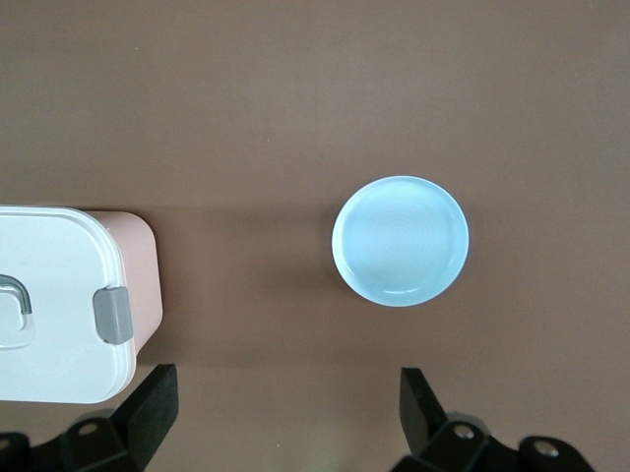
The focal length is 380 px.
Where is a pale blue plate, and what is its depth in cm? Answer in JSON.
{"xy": [401, 228], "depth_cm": 53.2}
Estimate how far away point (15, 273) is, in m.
0.417
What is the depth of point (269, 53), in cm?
49.5
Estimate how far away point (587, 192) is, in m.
0.503
